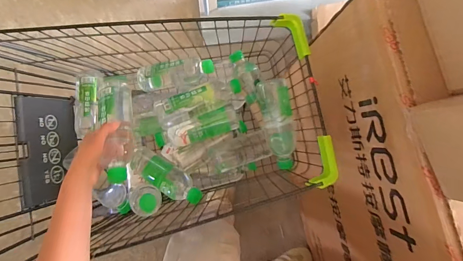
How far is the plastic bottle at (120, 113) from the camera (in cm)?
56.5
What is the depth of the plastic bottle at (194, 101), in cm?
70.7
